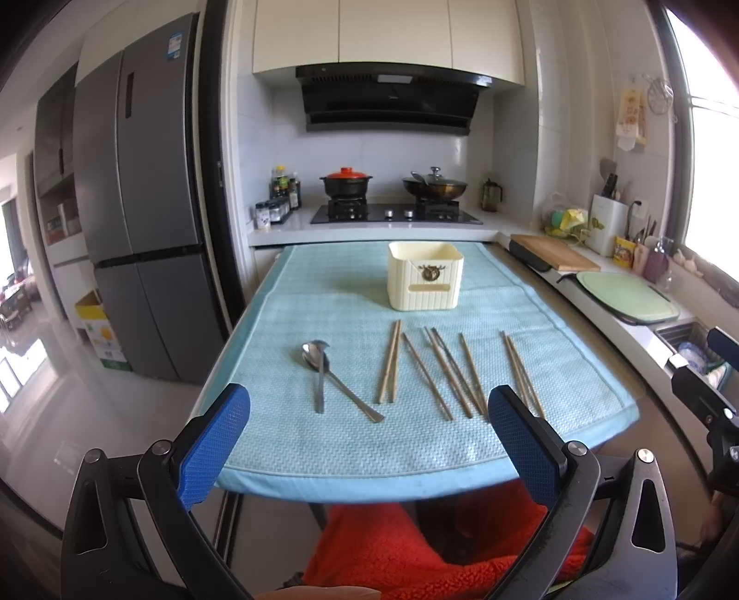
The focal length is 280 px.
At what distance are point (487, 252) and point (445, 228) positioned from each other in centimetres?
19.5

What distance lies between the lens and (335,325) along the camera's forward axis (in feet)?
1.993

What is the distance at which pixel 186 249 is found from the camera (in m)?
1.006

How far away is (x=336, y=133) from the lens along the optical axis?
4.472 ft

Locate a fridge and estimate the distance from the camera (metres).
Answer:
(139, 208), 0.889 metres

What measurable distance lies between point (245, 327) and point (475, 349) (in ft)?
1.620

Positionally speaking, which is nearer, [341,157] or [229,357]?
[229,357]

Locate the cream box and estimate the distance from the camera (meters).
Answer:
(425, 276), 0.610 meters

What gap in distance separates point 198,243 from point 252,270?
26.1 centimetres

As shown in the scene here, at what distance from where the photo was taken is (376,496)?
0.302m

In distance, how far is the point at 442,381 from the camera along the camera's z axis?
45.2 cm

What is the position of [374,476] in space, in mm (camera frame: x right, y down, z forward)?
(9, 214, 313)

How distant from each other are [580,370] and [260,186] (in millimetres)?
1376

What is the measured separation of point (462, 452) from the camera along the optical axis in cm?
33.3

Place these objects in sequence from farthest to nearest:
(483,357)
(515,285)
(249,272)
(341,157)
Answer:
(341,157) > (249,272) > (515,285) > (483,357)

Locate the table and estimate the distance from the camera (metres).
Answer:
[416,457], 0.332 metres

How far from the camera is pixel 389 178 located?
1.507 metres

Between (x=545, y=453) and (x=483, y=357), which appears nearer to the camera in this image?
(x=545, y=453)

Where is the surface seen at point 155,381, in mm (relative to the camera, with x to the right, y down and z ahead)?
(-1304, 465, 1362)

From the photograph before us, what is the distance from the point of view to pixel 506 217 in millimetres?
1348
